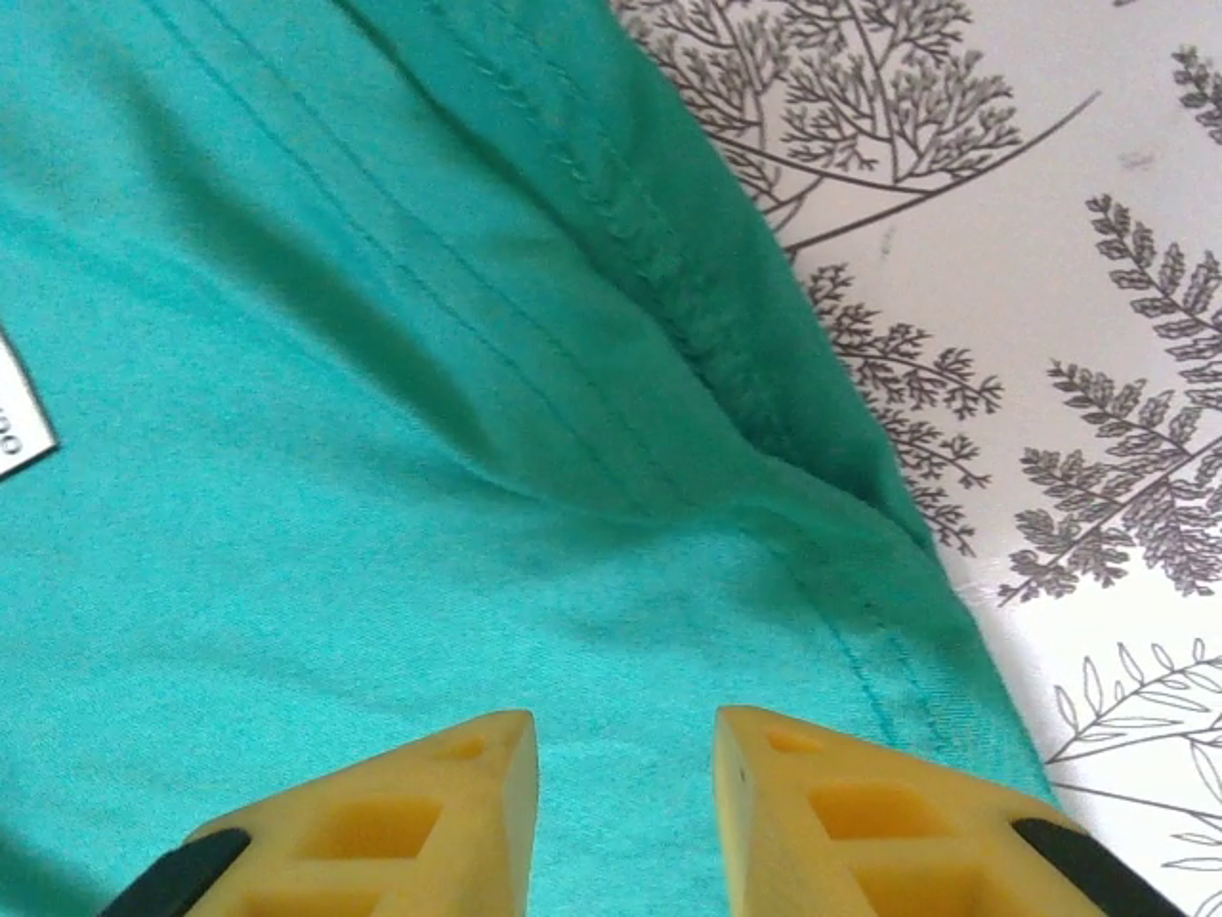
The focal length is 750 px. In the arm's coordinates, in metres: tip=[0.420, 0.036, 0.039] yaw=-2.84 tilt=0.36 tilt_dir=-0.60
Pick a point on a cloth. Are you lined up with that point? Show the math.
Cloth: at (455, 411)
Going straight down, the gripper lands at: (658, 661)
Error right in the picture ≈ -0.030 m
Error up in the picture ≈ 0.039 m
Picture right, in the arm's axes = (cos(yaw), sin(yaw)) = (cos(-2.84), sin(-2.84)) = (-0.955, -0.297)
Picture up, in the arm's axes = (-sin(yaw), cos(yaw)) = (0.297, -0.955)
Move = error right × picture right + error up × picture up = -0.030 × (-0.955, -0.297) + 0.039 × (0.297, -0.955) = (0.040, -0.028) m
Target = tip + move = (0.420, 0.036) + (0.040, -0.028) = (0.460, 0.008) m
Length of the move = √(0.040² + (-0.028)²) = 0.049 m
Lined up (within 0.02 m)? 0.049 ≥ 0.02, so no
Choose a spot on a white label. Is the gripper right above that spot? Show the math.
White label: at (27, 438)
Going straight down, the gripper lands at: (658, 661)
Error right in the picture ≈ -0.112 m
Error up in the picture ≈ 0.035 m
Picture right, in the arm's axes = (cos(yaw), sin(yaw)) = (cos(-2.84), sin(-2.84)) = (-0.955, -0.297)
Picture up, in the arm's axes = (-sin(yaw), cos(yaw)) = (0.297, -0.955)
Move = error right × picture right + error up × picture up = -0.112 × (-0.955, -0.297) + 0.035 × (0.297, -0.955) = (0.117, 0.000) m
Target = tip + move = (0.420, 0.036) + (0.117, 0.000) = (0.537, 0.036) m
Length of the move = √(0.117² + 0.000²) = 0.117 m
Lined up (within 0.02 m)? 0.117 ≥ 0.02, so no
